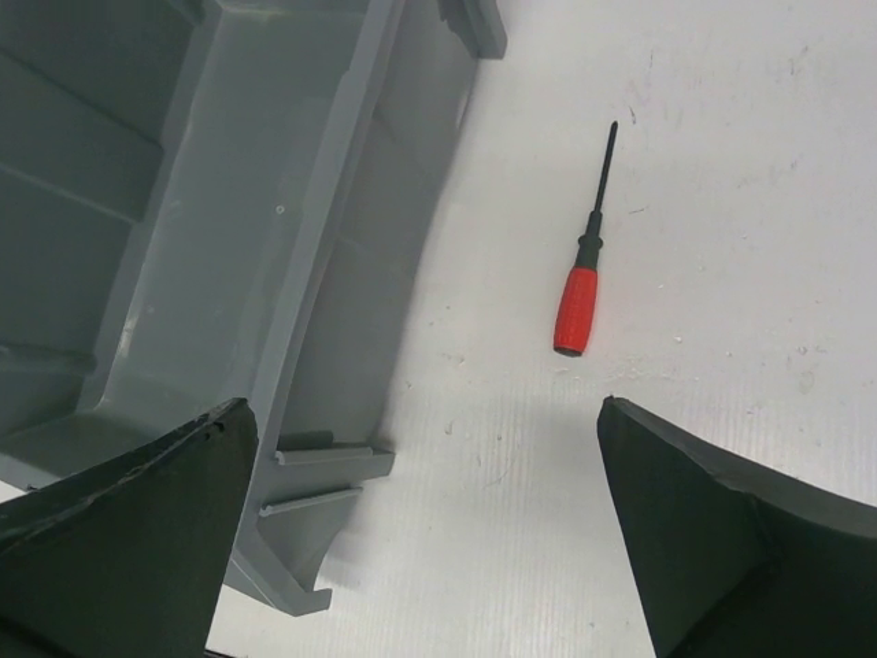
Input: Estimate the distance from the fingertips to the grey bin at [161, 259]. In centimeters, please. Just the number.
Output: 43.8
Input: Looking down the gripper's axis, how far ahead of the tips is the screwdriver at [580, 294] in centimeters? Just the number.
Output: 18.4
Input: How far should you strafe to line up with the screwdriver in centimeters? Just the number. Count right as positive.
Output: 9.6
